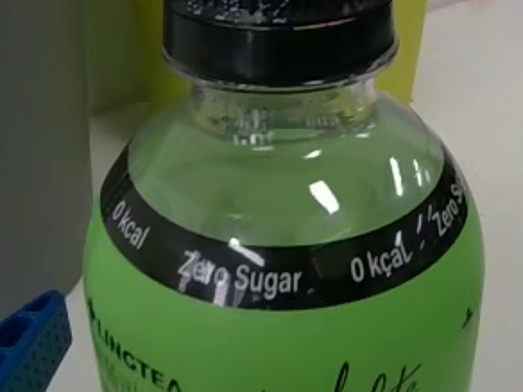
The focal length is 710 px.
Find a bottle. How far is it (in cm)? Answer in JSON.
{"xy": [285, 335], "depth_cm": 8.5}
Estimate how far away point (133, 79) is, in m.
0.480
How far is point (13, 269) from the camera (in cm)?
28.3
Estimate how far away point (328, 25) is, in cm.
8.5
